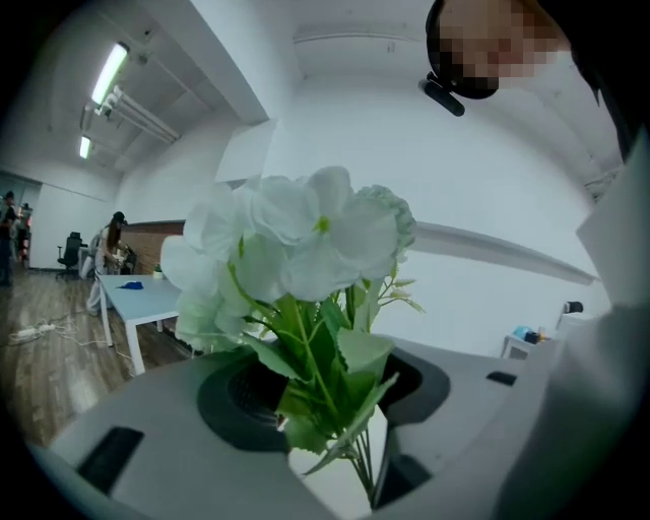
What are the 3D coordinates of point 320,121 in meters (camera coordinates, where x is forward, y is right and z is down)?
(0.947, -0.024, -1.083)

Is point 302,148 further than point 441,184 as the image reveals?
Yes

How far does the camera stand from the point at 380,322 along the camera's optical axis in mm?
942

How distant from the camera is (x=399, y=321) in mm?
921

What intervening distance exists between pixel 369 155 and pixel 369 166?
3.36 inches

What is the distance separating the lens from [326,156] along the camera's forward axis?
0.923m

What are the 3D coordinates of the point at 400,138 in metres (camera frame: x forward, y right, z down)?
(0.846, 0.545, -0.864)

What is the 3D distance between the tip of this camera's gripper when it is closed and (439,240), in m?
1.132

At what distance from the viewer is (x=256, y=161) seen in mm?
809

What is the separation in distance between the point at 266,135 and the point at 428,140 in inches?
44.77

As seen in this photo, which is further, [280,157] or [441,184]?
[280,157]

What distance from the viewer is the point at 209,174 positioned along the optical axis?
1.153 meters

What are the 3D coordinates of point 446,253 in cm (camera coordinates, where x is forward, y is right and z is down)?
(88.9, 84.4, -5.0)

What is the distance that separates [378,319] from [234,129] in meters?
2.166

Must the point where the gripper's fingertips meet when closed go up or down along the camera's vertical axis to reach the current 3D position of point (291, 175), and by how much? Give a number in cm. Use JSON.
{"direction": "up", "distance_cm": 63.8}

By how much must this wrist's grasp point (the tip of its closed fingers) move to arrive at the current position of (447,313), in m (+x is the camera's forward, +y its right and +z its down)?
(0.758, 0.856, 0.315)

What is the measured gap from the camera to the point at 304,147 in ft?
3.129

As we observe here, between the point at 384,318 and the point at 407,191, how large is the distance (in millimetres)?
825

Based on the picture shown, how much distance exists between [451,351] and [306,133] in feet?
6.381

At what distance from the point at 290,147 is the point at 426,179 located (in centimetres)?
96.4

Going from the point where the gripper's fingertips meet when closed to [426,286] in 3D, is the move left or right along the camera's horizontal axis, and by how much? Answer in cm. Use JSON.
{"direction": "right", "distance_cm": 67.5}

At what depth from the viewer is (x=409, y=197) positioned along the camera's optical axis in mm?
823

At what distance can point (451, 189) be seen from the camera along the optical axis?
0.777 meters

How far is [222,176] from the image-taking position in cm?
84.8
